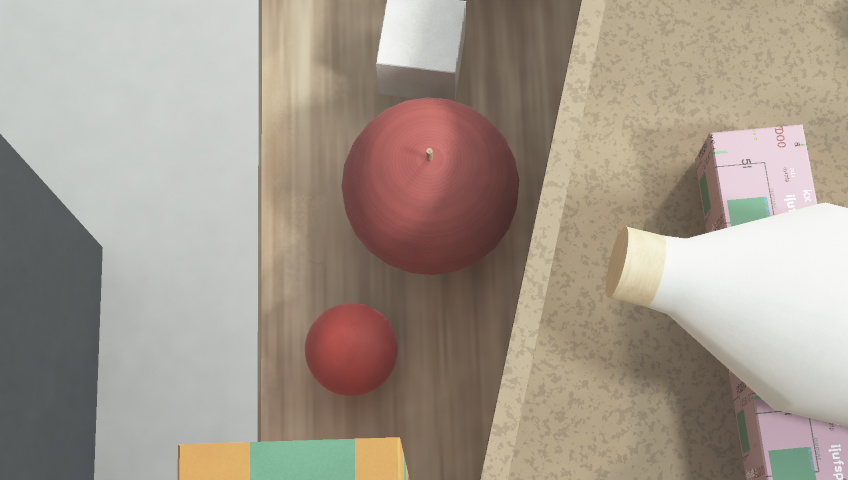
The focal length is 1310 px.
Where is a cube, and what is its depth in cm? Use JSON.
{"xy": [421, 48], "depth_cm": 62.7}
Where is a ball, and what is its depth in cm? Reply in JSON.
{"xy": [351, 349], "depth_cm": 58.2}
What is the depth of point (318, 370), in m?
0.589
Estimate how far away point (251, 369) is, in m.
1.553
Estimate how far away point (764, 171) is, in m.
0.604
